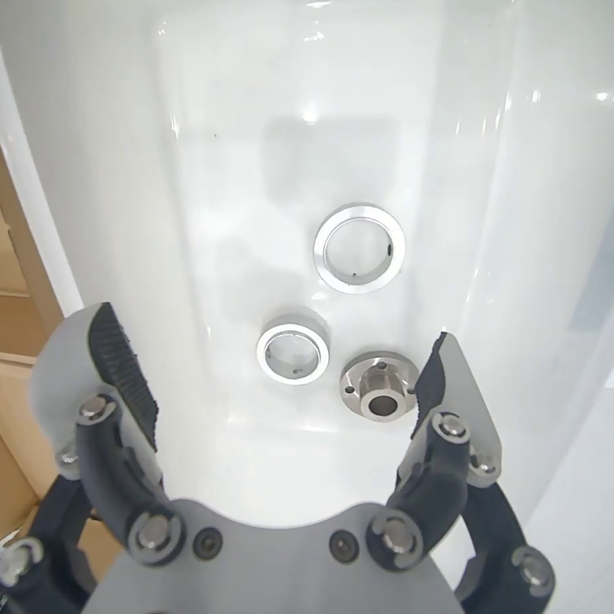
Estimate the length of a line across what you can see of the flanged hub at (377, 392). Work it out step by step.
True size ~ 4.7 cm
Edges: (374, 421), (383, 352)
Size in pixels = sqrt((383 - 374)**2 + (421 - 352)**2) = 70 px
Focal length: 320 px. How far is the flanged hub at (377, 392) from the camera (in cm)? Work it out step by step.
Depth = focal length * true size / size in pixels = 320 * 4.7 / 70 = 21.5 cm
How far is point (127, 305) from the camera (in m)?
0.234
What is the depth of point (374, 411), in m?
0.215
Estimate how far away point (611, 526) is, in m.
0.304
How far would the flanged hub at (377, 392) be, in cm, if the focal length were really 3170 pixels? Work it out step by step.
Depth = focal length * true size / size in pixels = 3170 * 4.7 / 70 = 212.8 cm
